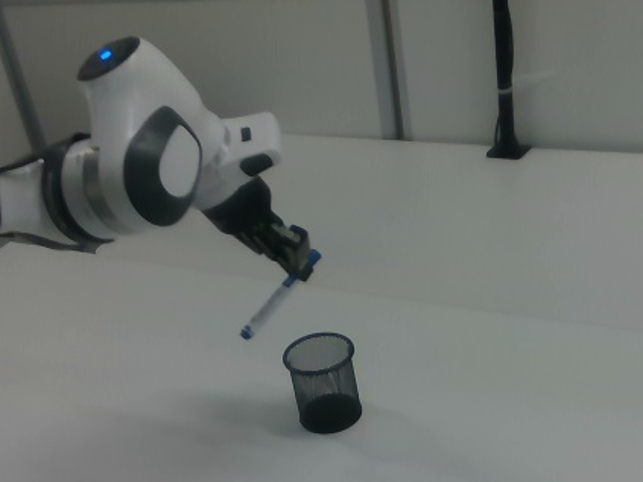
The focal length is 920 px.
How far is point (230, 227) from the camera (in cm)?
100.2
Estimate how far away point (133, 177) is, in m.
0.821
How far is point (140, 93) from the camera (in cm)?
84.6
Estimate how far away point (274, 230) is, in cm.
101.8
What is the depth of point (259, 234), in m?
1.035
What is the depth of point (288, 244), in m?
1.019
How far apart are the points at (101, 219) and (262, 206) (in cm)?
20.2
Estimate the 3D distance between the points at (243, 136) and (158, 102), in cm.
11.1
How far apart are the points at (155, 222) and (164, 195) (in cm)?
2.8
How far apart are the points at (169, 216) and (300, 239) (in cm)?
19.8
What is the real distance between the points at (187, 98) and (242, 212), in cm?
14.2
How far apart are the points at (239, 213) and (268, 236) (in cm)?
5.5
